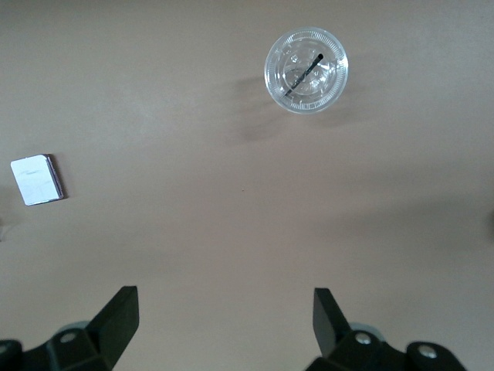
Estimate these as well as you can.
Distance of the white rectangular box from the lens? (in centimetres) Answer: Roughly 54.9 cm from the viewpoint.
